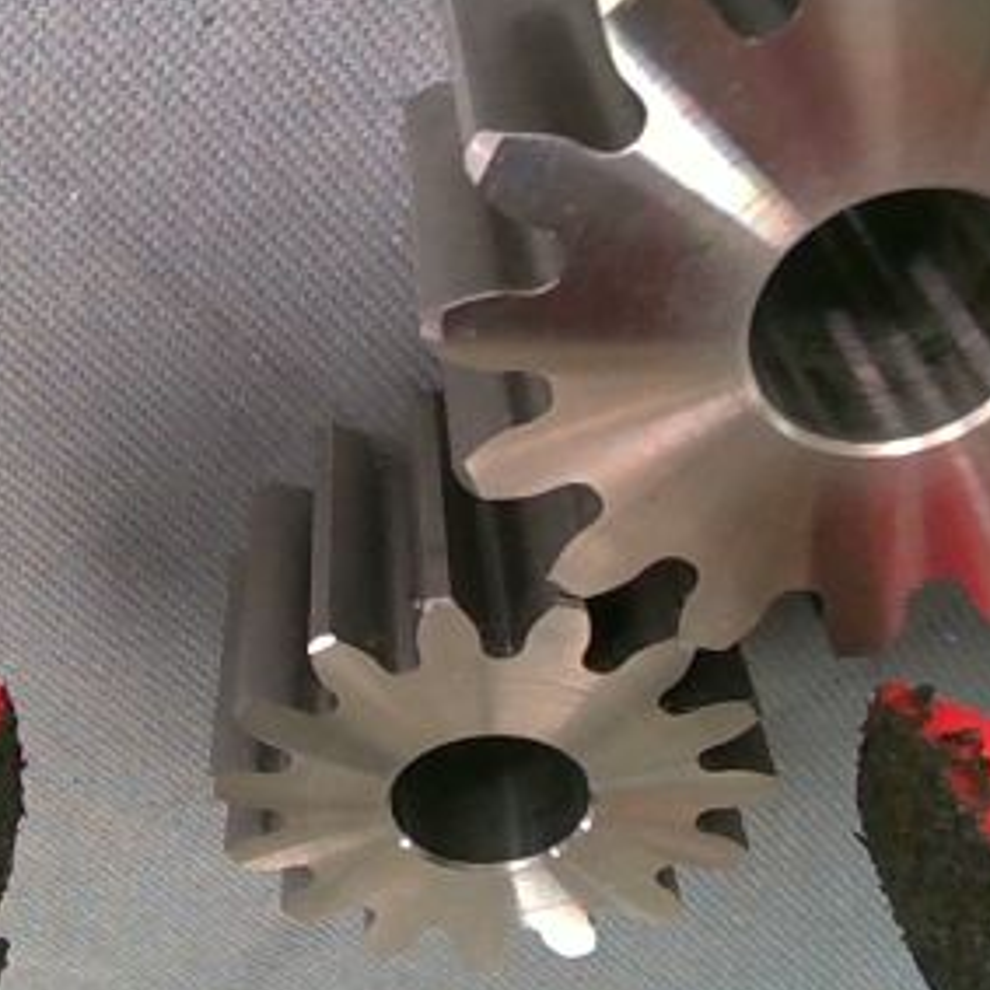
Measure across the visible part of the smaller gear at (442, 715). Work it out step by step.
Real size ≈ 4.1 cm
Opposite edges: (240, 564), (672, 887)
Apparent size = √((672 − 240)² + (887 − 564)²) = 539 px
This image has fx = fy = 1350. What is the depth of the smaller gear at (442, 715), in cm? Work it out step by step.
Distance = focal length × real size ÷ apparent size = 1350 × 4.1 ÷ 539 = 10.3 cm
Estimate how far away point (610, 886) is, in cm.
10.2
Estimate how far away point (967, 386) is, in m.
0.071
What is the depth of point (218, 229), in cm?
10.3
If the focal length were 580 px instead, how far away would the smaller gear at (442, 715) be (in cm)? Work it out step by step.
Distance = focal length × real size ÷ apparent size = 580 × 4.1 ÷ 539 = 4.4 cm
